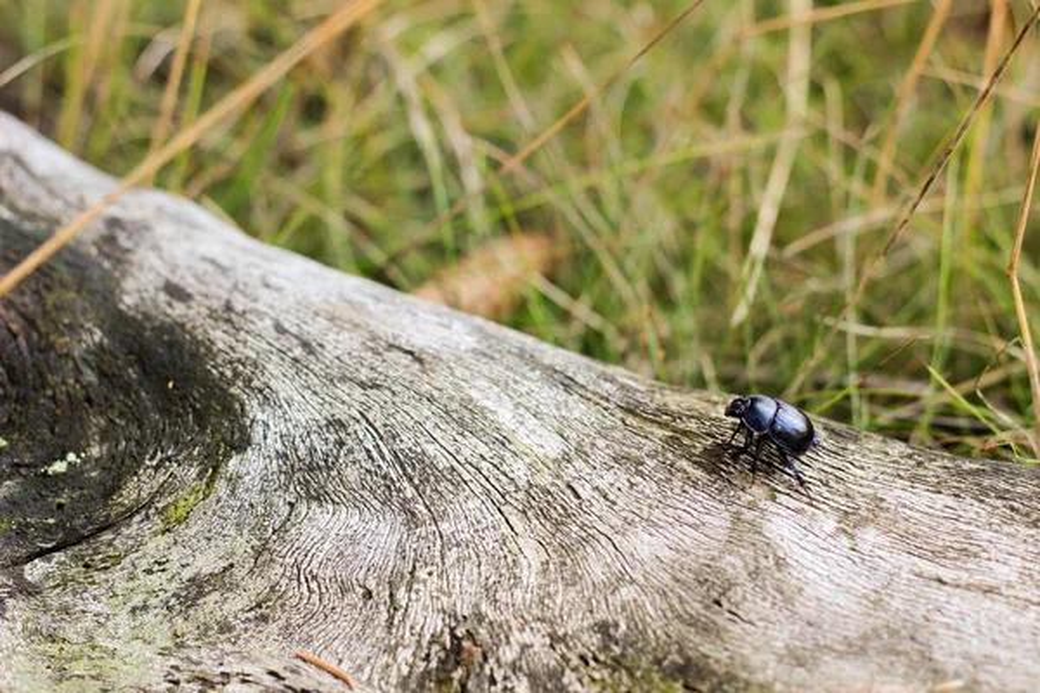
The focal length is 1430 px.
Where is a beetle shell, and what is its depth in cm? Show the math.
Pixel: (773, 428)
Opposite edges: (732, 401), (806, 451)
Size in pixels = sqrt((806 - 732)^2 + (451 - 401)^2) = 89 px
Physical size ≈ 1.6 cm
Depth = focal length * physical size / size in pixels = 1430 * 1.6 / 89 = 25.7 cm
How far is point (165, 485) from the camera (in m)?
0.262
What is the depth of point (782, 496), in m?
0.248
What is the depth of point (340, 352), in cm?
28.0
